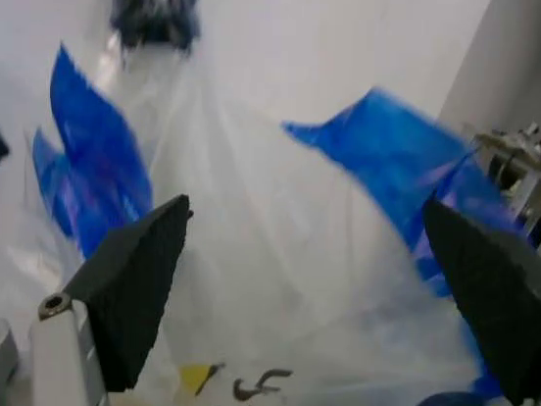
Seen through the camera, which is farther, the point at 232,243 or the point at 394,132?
the point at 232,243

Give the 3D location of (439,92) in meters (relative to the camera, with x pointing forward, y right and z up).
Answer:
(0.519, 0.281, 0.137)

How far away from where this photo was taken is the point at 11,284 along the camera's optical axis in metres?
0.250

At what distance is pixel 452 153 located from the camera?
0.171 m

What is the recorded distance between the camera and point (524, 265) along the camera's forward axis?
8.4 cm

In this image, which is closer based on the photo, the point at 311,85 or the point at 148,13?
the point at 148,13

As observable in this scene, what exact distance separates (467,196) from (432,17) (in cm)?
34.7

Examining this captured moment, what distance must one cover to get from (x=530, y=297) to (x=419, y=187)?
105mm

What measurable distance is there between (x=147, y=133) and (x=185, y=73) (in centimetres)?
5.0

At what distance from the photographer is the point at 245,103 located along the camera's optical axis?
31.7cm

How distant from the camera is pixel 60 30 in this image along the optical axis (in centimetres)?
21.1

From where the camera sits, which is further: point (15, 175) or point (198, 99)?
point (198, 99)

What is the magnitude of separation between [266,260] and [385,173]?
257mm

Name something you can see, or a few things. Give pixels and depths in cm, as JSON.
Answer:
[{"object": "bag", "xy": [271, 238], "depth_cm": 41.5}]

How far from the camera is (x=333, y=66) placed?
0.365m

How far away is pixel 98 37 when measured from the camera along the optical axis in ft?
0.739

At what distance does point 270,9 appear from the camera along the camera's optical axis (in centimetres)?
29.4

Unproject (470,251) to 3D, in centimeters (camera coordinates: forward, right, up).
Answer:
(9.9, 6.4, -1.2)
